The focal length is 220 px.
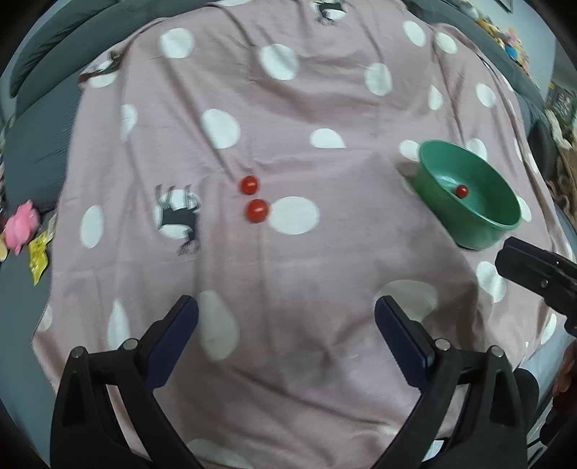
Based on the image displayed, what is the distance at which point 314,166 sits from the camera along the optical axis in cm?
34.5

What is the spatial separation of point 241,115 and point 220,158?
0.088 meters

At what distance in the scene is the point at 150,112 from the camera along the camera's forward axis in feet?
0.853

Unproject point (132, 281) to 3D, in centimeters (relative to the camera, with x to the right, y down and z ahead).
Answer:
(-18.7, 5.4, 21.4)

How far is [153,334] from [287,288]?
0.553ft

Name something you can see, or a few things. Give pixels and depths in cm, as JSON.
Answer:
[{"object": "pink polka-dot sheet", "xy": [289, 119], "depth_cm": 36.3}]

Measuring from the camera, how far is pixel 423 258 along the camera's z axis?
23.1 centimetres

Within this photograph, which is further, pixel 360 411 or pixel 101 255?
pixel 101 255

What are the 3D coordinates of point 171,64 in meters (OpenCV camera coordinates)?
(-0.197, -0.289, 0.249)

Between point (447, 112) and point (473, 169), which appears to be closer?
point (473, 169)

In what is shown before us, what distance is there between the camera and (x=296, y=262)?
0.251 m

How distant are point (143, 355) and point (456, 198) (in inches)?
11.93

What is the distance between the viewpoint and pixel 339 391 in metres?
0.145

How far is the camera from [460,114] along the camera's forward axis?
1.215 ft

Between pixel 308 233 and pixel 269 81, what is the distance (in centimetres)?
26.6

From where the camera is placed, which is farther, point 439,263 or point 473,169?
point 473,169

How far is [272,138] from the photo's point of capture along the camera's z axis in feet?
1.145

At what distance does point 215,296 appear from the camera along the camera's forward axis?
0.645 feet
